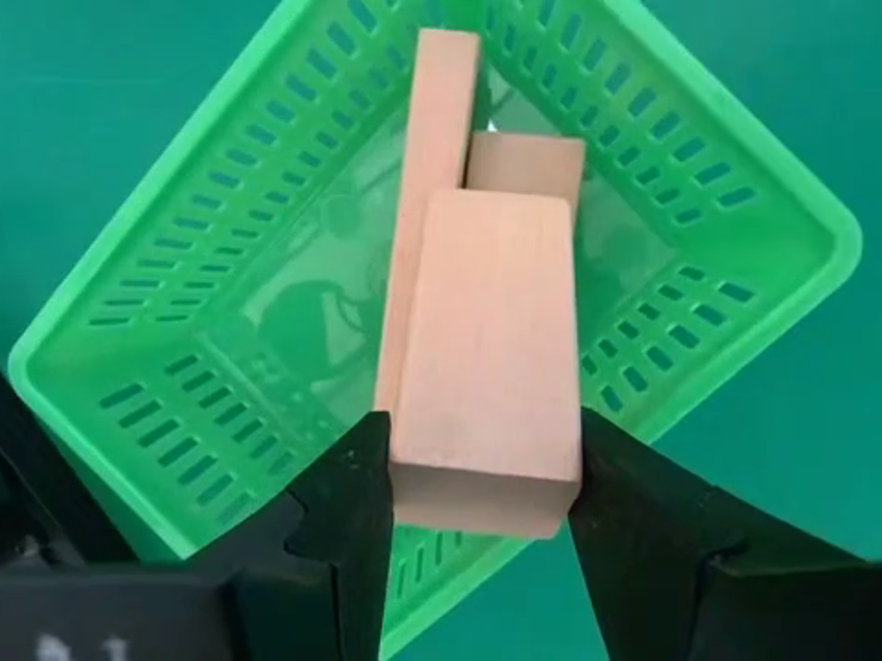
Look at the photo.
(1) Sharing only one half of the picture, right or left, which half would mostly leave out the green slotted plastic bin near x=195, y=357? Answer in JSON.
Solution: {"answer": "right"}
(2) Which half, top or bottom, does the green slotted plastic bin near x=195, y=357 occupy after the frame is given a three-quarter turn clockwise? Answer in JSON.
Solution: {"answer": "bottom"}
